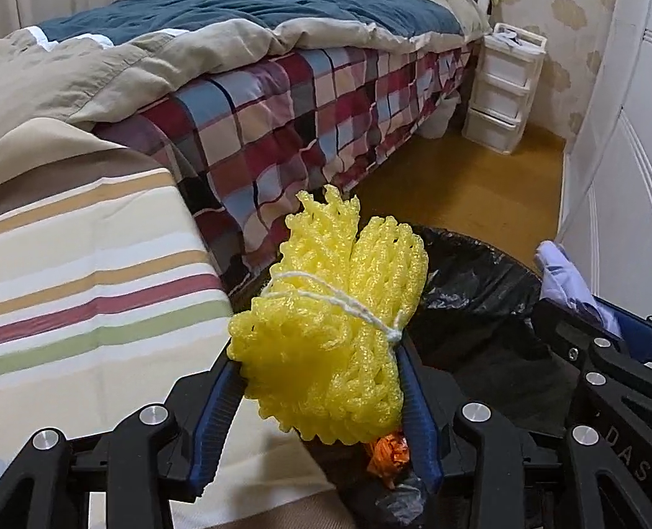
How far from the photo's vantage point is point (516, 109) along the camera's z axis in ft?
4.714

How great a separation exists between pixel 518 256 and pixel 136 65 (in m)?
1.159

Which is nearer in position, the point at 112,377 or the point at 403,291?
the point at 403,291

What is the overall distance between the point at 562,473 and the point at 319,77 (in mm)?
668

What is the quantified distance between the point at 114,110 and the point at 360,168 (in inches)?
25.25

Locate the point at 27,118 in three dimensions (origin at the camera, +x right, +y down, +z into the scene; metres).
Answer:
(-0.302, -0.144, 0.277)

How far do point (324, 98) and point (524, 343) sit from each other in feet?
1.774

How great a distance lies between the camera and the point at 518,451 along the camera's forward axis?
2.47 inches

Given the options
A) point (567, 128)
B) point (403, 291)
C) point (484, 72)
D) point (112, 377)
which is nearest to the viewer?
point (403, 291)

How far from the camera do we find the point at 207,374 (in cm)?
9.1

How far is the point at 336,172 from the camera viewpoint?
0.783 metres

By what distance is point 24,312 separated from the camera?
0.532ft

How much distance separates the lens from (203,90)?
1.409 ft

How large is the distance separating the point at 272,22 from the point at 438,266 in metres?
0.456

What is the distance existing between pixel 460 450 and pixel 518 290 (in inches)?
10.77

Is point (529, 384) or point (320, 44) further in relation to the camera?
point (320, 44)

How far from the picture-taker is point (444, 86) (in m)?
1.263

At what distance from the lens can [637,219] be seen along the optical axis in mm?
496

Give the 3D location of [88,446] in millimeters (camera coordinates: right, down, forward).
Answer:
(-53, 42, 67)

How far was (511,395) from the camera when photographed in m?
0.286

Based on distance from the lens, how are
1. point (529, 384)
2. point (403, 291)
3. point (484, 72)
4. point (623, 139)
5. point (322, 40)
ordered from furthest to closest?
point (484, 72), point (623, 139), point (322, 40), point (529, 384), point (403, 291)

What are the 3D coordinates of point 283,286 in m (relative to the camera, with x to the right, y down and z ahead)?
(-0.011, 0.006, 0.101)

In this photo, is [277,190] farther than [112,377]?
Yes
